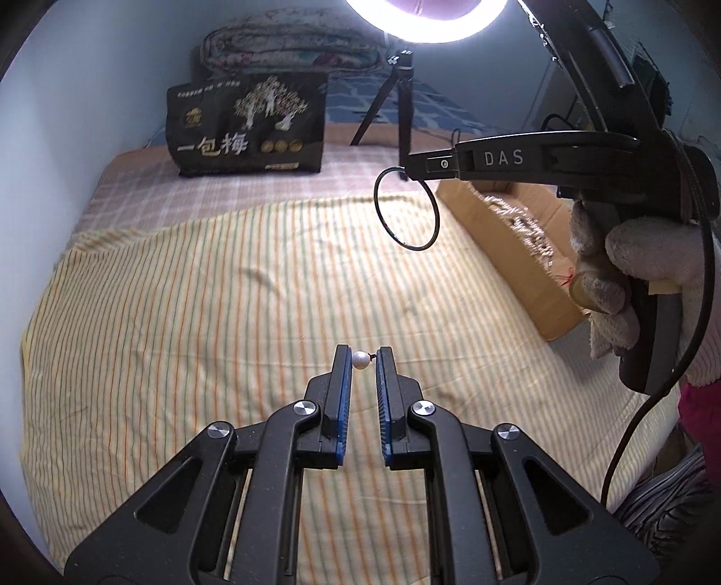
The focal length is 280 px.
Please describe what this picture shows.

The picture shows a dark gripper holding a small white bead-like object above a striped cloth, with a black printed package, a ring light on a stand, an open cardboard box, and a gloved hand holding another dark device marked "DAS".

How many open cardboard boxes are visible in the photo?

There is one open cardboard box visible.

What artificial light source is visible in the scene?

A bright, glowing ring-shaped light is visible at the top of the image.

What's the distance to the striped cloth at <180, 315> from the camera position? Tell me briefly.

Estimated at 8.4 in.

